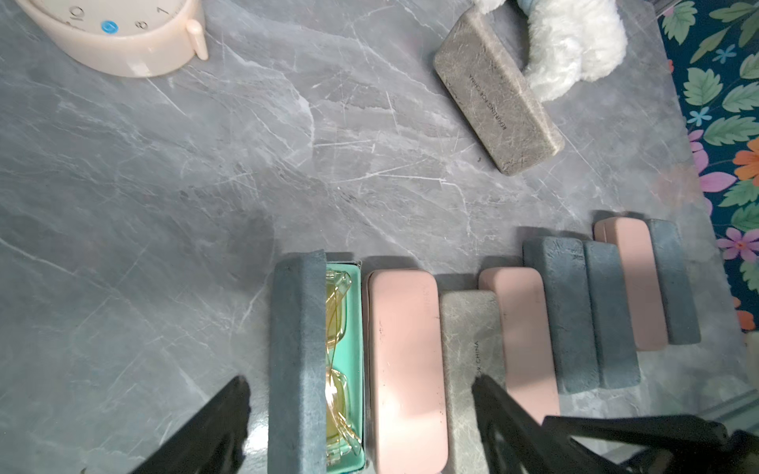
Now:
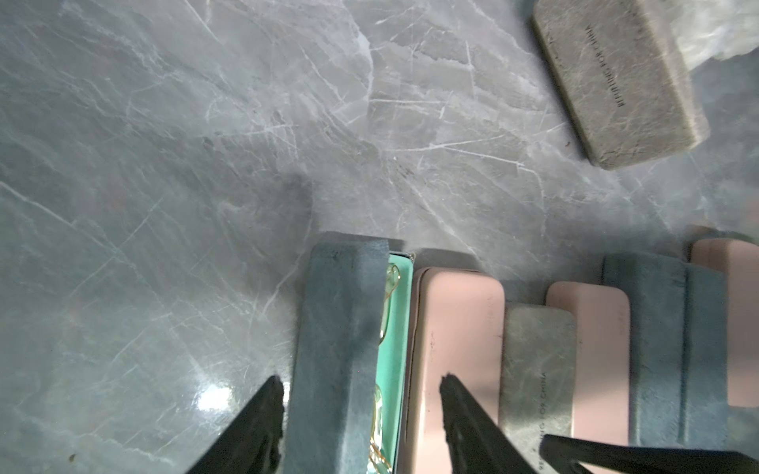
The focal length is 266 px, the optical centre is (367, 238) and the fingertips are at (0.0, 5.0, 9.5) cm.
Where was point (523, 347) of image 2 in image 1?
[456, 323]
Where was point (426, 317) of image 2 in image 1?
[374, 310]
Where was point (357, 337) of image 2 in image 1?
[307, 322]
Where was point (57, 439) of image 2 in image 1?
[70, 457]
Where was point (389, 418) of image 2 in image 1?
[355, 399]
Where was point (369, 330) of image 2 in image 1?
[316, 315]
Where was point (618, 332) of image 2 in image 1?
[535, 302]
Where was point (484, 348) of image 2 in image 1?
[425, 328]
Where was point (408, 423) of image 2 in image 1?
[371, 401]
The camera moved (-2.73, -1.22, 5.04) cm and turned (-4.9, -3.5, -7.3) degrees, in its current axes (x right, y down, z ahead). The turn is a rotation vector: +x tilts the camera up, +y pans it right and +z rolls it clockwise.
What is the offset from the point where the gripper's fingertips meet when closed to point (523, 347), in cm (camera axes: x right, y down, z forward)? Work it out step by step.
Match in image 1: (456, 323)
Lens distortion: small
Corrected for the turn = (456, 323) rotated by (4.9, 3.5, 7.3) degrees = (462, 312)
Disparity in x = 462 - 523 = -61 px
Pixels from centre = 462 - 367 = 95 px
Depth = (focal length * move right - pixels from centre * move ahead) / disparity = (266 * (-2.73) - 95 * 5.04) / (-61) = (-726.18 - 478.8) / (-61) = -1204.98 / (-61) = 19.8 cm
Right of the camera ~ 11.7 cm
Down from the camera ~ 7.6 cm
Offset = (right, down, depth) - fingertips = (11.7, 7.6, 19.8) - (0.0, 5.0, 9.5) = (11.7, 2.6, 10.3) cm
Between the fingers? no
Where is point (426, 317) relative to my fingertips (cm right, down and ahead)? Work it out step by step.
Match in image 1: (374, 310)
Lens distortion: small
Corrected for the turn = (374, 310) rotated by (4.9, 3.5, 7.3) degrees = (382, 288)
Disparity in x = 382 - 426 = -44 px
Pixels from centre = 382 - 367 = 15 px
Depth = (focal length * move right - pixels from centre * move ahead) / disparity = (266 * (-2.73) - 15 * 5.04) / (-44) = (-726.18 - 75.6) / (-44) = -801.78 / (-44) = 18.2 cm
Right of the camera ~ 4.0 cm
Down from the camera ~ 5.1 cm
Offset = (right, down, depth) - fingertips = (4.0, 5.1, 18.2) - (0.0, 5.0, 9.5) = (4.0, 0.1, 8.7) cm
Between the fingers? no
